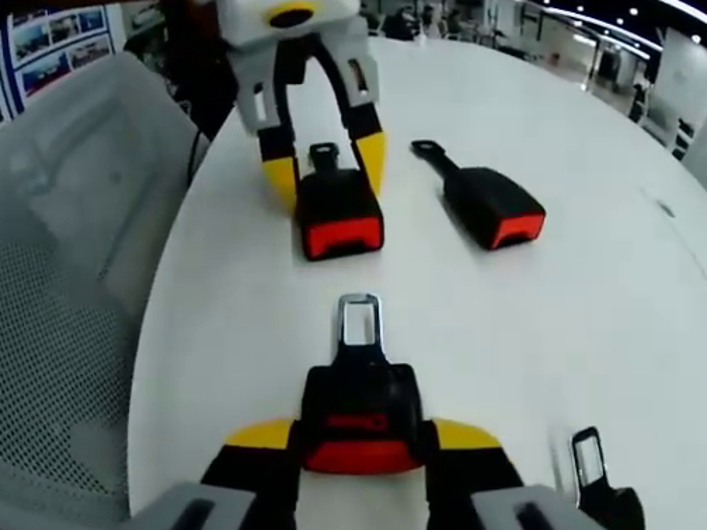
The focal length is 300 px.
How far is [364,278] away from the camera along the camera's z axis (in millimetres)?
175

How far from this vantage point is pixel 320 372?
12.0 centimetres

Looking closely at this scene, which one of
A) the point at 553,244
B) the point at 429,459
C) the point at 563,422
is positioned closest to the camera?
the point at 429,459

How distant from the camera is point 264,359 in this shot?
0.470 feet

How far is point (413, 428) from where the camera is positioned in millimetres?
98

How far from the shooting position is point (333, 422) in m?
0.10

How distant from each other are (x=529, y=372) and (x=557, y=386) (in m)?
0.02

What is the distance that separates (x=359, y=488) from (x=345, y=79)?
22.7 centimetres

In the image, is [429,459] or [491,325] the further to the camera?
[491,325]

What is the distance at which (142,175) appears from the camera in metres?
0.24

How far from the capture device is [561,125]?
37.7 cm

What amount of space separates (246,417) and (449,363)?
104 millimetres

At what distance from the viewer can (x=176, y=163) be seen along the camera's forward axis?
0.936 ft

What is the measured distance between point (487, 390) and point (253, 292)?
5.58 inches

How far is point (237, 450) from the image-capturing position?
7.3 centimetres

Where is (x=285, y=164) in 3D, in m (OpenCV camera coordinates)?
(-0.045, -0.068, 0.188)

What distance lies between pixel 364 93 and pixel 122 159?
232 mm

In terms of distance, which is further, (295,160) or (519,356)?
(295,160)

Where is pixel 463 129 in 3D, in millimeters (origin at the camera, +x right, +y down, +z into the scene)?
(132, -167, 318)

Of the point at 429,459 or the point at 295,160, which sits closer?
the point at 429,459

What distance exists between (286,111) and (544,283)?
0.21 m

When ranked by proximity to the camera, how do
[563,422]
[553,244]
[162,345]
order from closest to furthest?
[563,422] < [162,345] < [553,244]

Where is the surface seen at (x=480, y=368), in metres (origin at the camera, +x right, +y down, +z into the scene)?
(0.065, 0.051, 0.134)
